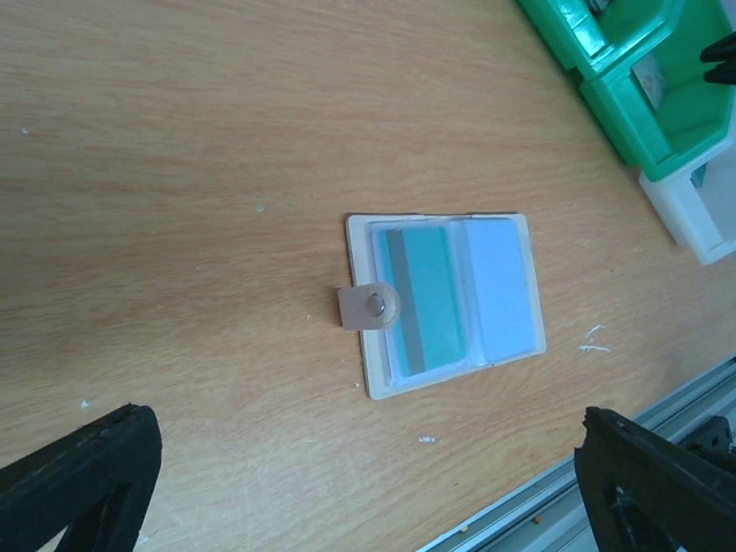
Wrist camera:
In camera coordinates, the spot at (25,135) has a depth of 177 mm.
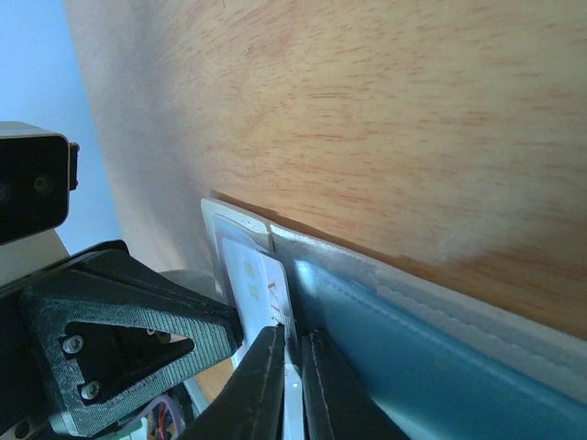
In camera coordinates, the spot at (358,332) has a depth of 84 mm.
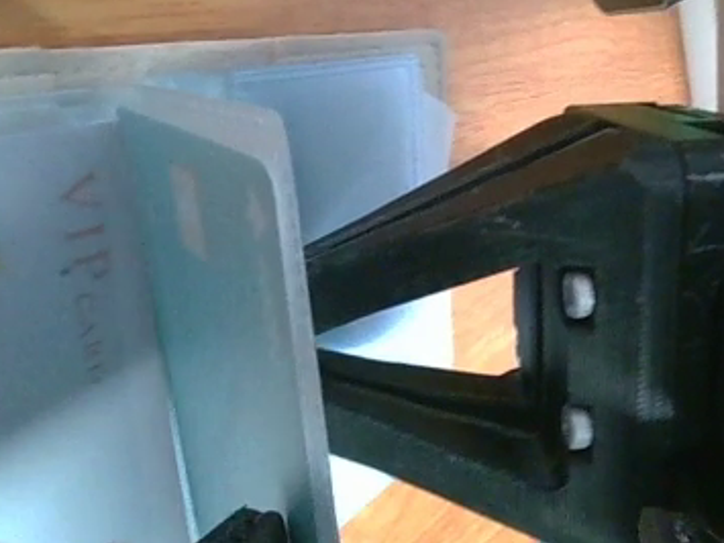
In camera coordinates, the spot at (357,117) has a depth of 167 mm.
